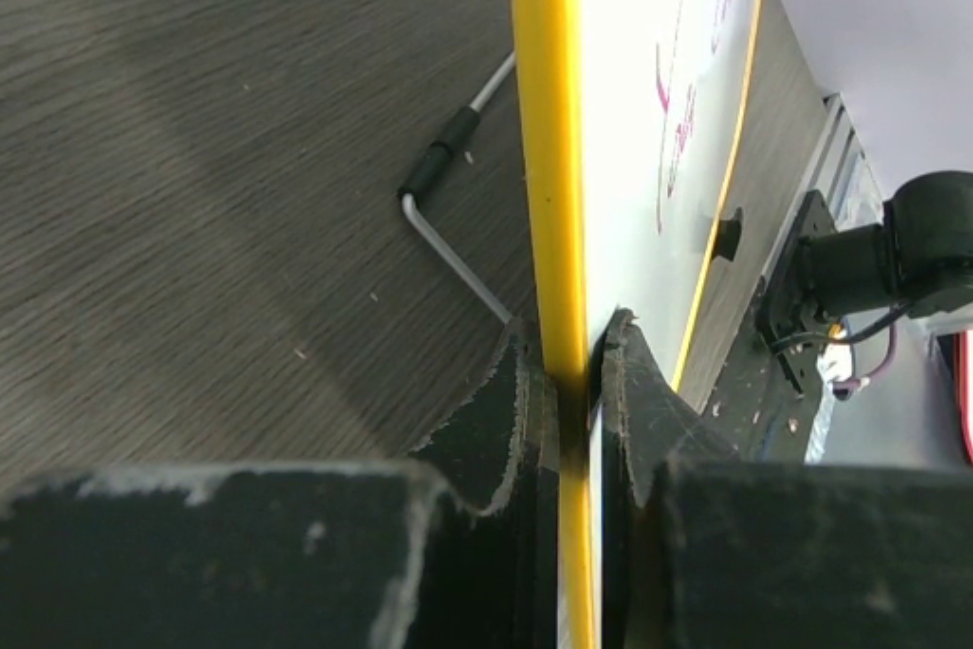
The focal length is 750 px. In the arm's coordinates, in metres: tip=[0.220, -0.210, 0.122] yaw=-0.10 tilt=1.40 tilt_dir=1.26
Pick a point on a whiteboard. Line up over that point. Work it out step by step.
Whiteboard: at (659, 35)
Where the gripper would land: (277, 415)
Error right in the picture ~ -0.020 m, after correcting for the viewing angle (in raw pixels, the point is right of the landing spot)
Error up in the picture ~ 0.043 m
Picture right, in the arm's axes = (cos(yaw), sin(yaw)) = (cos(-0.10), sin(-0.10)) = (0.995, -0.100)
Picture up, in the arm's axes = (-sin(yaw), cos(yaw)) = (0.100, 0.995)
Move = error right * picture right + error up * picture up = -0.020 * (0.995, -0.100) + 0.043 * (0.100, 0.995) = (-0.016, 0.045) m
Goal = tip + move = (0.220, -0.210) + (-0.016, 0.045) = (0.204, -0.165) m
Distance to move = sqrt((-0.016)**2 + 0.045**2) = 0.048 m
Lined up to begin with (within 0.02 m)? 0.048 >= 0.02, so no
